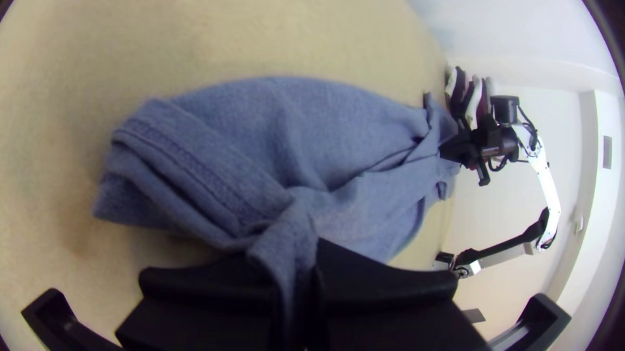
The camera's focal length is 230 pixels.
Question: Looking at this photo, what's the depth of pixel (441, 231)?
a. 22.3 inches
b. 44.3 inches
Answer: a. 22.3 inches

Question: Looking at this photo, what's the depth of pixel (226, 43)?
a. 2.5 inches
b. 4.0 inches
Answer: b. 4.0 inches

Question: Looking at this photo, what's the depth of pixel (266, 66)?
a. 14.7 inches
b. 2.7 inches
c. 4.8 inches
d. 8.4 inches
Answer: c. 4.8 inches

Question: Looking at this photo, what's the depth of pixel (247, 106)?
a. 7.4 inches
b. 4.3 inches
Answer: b. 4.3 inches

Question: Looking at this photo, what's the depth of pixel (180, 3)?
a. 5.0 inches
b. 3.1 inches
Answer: b. 3.1 inches

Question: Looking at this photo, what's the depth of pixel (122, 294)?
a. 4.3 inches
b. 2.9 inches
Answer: b. 2.9 inches

